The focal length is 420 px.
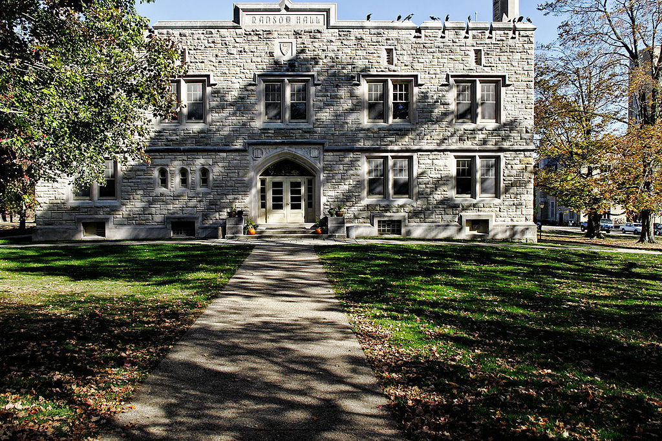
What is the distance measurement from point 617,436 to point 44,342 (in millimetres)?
6527

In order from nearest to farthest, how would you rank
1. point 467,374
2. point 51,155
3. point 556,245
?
point 467,374 → point 51,155 → point 556,245

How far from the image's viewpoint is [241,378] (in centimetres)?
462

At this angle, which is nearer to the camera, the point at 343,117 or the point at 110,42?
the point at 110,42

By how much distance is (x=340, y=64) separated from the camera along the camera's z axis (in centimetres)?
1964

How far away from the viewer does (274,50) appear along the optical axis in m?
19.5

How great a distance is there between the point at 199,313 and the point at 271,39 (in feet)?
52.3

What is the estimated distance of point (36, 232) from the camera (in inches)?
747

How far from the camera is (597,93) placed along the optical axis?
26.1 meters

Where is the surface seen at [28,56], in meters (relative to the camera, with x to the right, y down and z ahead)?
(-7.23, -3.92, 10.01)

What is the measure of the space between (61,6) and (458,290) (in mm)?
11459

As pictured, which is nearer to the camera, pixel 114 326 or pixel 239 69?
pixel 114 326

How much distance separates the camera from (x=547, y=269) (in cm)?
1220

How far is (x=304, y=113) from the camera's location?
780 inches

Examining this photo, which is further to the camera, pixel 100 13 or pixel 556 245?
pixel 556 245

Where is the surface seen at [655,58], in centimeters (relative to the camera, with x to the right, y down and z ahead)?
(1903, -953, 2462)

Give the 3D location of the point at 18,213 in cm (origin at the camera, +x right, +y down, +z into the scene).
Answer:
(-1224, -28, 1642)

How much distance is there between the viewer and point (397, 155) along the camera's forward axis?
784 inches

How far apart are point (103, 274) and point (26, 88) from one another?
4559mm

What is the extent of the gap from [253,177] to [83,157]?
954 centimetres

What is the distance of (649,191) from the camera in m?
21.5

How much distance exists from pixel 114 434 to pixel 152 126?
59.6ft

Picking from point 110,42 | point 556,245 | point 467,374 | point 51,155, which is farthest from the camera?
point 556,245
